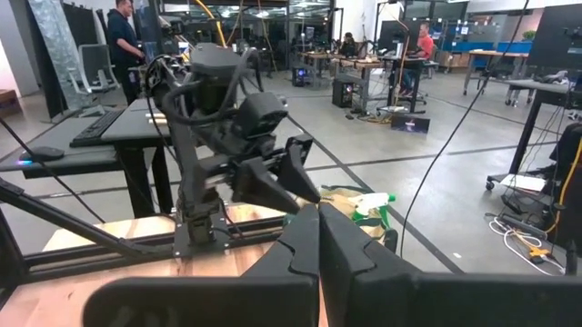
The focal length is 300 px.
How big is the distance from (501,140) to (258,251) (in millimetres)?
4477

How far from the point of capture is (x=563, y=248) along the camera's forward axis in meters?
1.968

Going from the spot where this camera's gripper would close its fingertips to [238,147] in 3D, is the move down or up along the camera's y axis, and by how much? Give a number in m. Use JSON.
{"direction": "up", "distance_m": 0.040}

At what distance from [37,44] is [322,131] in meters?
3.857

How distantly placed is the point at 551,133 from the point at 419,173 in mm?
2071

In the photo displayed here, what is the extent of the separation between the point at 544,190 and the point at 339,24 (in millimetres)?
4999

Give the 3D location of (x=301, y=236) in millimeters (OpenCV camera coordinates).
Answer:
(3, 18, 75)

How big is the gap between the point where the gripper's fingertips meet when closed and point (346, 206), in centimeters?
51.2

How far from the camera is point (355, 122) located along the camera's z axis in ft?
15.400

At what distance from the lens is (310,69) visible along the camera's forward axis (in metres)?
6.705

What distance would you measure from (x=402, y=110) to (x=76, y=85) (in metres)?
4.812

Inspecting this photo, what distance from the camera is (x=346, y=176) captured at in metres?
2.994

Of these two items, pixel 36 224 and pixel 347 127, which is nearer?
pixel 36 224

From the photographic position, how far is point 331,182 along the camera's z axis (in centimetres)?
286.6

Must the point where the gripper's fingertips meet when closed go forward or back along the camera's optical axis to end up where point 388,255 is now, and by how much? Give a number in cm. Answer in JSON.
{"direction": "back", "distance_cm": 4.3}

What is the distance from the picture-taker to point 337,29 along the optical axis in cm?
622.7

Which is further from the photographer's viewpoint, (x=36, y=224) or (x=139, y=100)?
(x=36, y=224)

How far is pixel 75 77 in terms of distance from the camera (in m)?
4.013

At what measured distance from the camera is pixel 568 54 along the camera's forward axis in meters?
2.117

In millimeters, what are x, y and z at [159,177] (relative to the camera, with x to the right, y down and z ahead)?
(-570, 54, 1298)

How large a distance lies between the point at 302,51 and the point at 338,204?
647.8 cm

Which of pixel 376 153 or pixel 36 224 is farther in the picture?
pixel 376 153

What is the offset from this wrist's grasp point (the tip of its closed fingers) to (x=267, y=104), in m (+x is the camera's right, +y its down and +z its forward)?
(-0.035, -0.091, 0.238)

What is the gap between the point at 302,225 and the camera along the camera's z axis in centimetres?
8.3

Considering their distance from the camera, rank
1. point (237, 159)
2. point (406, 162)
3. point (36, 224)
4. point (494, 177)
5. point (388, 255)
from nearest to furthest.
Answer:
1. point (388, 255)
2. point (237, 159)
3. point (36, 224)
4. point (494, 177)
5. point (406, 162)

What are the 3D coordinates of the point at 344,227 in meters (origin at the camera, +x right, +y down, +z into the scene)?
(0.016, 0.017, 0.082)

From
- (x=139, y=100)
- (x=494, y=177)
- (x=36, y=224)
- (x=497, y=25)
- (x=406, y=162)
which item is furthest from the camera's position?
(x=497, y=25)
